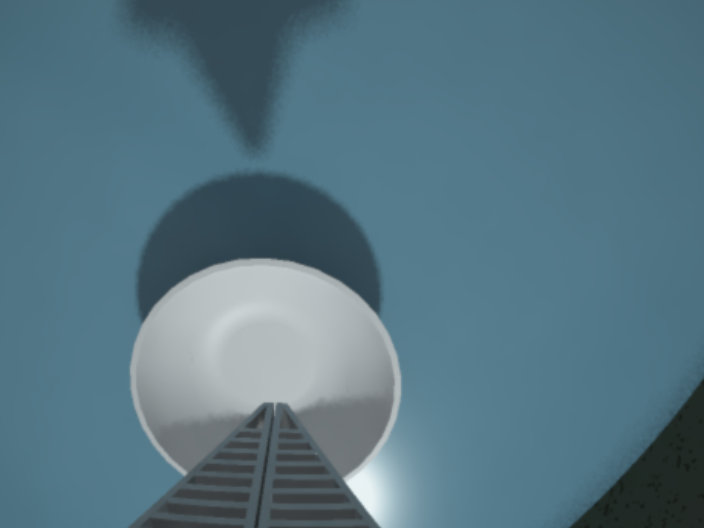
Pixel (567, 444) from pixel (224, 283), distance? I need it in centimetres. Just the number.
24.0
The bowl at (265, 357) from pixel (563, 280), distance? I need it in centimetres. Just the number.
17.3
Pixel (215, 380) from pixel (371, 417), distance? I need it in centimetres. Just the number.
8.5
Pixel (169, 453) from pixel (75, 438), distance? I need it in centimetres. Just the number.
8.8
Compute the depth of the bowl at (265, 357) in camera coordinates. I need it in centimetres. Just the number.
23.7
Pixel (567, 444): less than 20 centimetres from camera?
no
